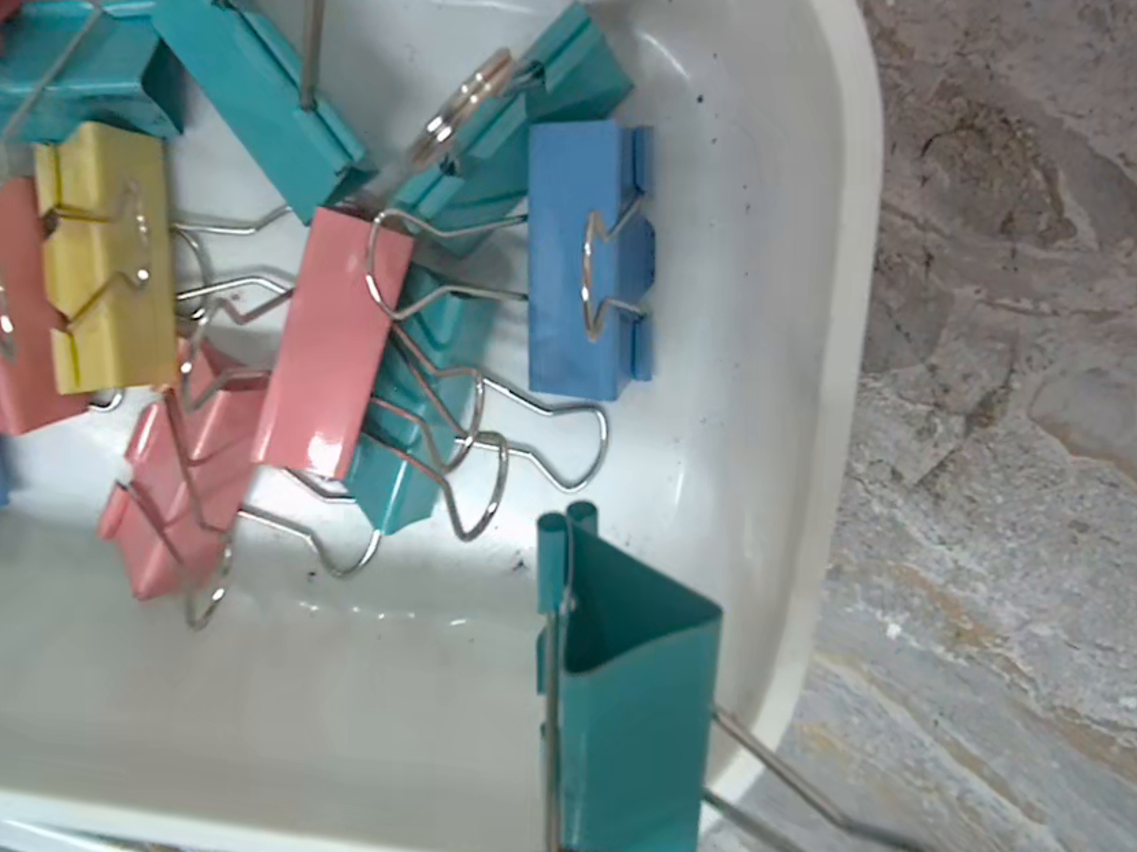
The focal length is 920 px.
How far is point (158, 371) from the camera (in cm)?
20.2
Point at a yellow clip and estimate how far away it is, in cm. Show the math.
Position in the image: (104, 191)
Edge pixels: (46, 261), (171, 249)
Size in the image = √((171 - 46)² + (261 - 249)²) = 126 px
Physical size ≈ 2.6 cm
Depth = focal length × physical size / size in the image = 920 × 2.6 / 126 = 19.0 cm
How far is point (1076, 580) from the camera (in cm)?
20.9
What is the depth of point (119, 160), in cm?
19.2
